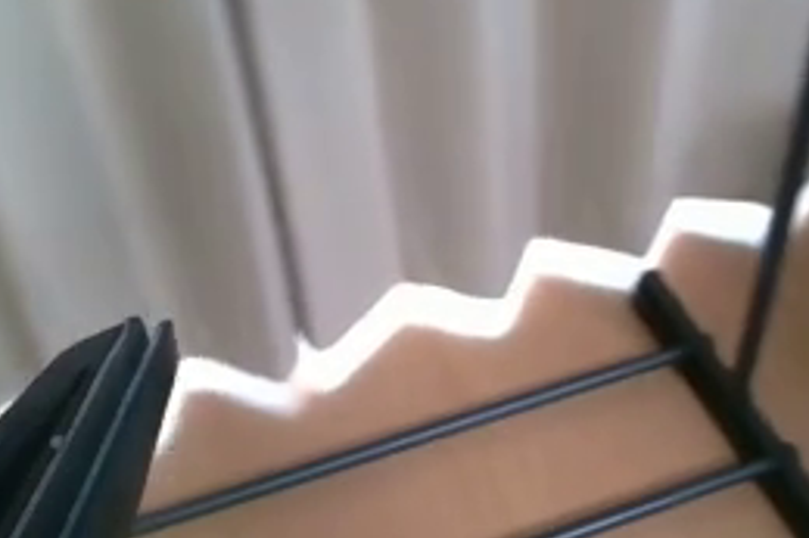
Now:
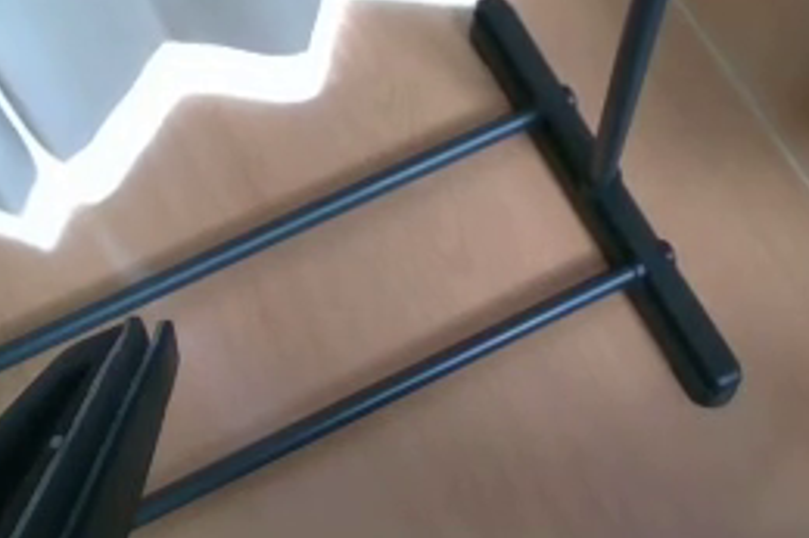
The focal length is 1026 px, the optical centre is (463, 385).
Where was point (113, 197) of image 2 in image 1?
[343, 388]
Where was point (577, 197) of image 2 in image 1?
[716, 413]
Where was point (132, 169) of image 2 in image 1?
[359, 370]
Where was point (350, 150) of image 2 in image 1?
[532, 372]
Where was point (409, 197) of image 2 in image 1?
[578, 406]
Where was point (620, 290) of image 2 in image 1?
[753, 480]
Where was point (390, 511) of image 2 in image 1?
out of view
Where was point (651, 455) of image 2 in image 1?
out of view
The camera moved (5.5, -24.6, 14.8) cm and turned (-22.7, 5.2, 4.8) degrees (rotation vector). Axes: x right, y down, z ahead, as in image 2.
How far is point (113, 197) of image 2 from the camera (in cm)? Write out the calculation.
Same point in image 1: (343, 388)
Lens distortion: small
With the camera's turn undone = (343, 388) rotated by (22.7, -5.2, -4.8) degrees = (215, -28)
Shift in y = -28 - 197 = -225 px
Pixels from centre = -28 - 385 = -413 px
Depth = (focal length * move down - pixels from centre * move ahead) / shift = (1026 * (-24.6) - (-413) * 14.8) / (-225) = (-25239.6 - (-6112.4)) / (-225) = -19127.2 / (-225) = 85.0 cm
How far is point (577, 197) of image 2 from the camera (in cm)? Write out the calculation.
Same point in image 1: (716, 413)
Lens distortion: small
With the camera's turn undone = (716, 413) rotated by (22.7, -5.2, -4.8) degrees = (617, -27)
Shift in y = -27 - 197 = -224 px
Pixels from centre = -27 - 385 = -412 px
Depth = (focal length * move down - pixels from centre * move ahead) / shift = (1026 * (-24.6) - (-412) * 14.8) / (-224) = (-25239.6 - (-6097.6)) / (-224) = -19142 / (-224) = 85.5 cm
